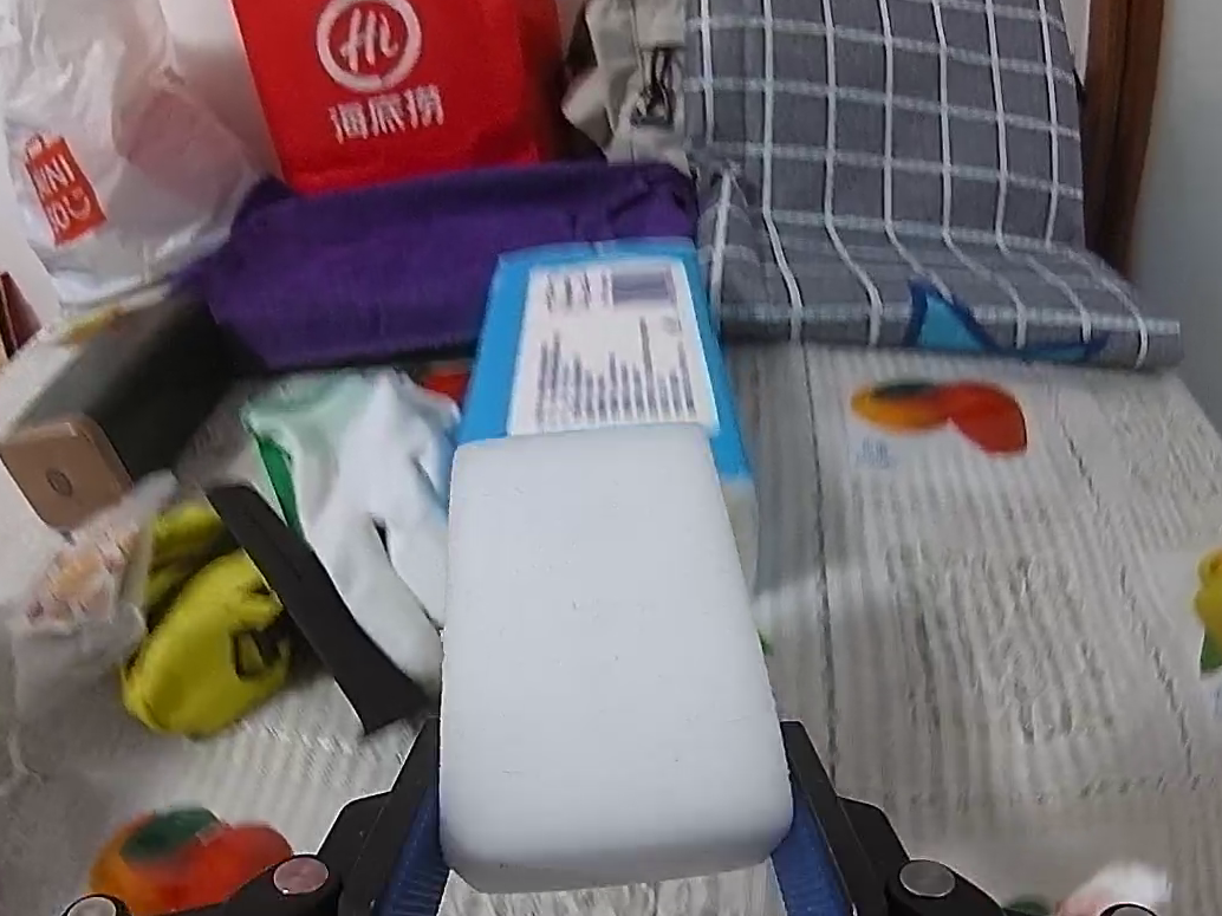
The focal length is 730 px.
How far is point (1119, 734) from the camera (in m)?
0.186
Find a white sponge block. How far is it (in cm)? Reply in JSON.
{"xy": [609, 710], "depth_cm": 9.9}
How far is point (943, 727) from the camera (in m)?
0.199
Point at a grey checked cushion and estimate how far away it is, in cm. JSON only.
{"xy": [878, 103], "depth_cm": 37.2}
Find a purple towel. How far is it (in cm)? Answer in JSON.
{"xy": [372, 273], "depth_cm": 43.9}
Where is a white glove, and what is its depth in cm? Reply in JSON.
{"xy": [365, 444], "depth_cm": 24.8}
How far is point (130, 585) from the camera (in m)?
0.226
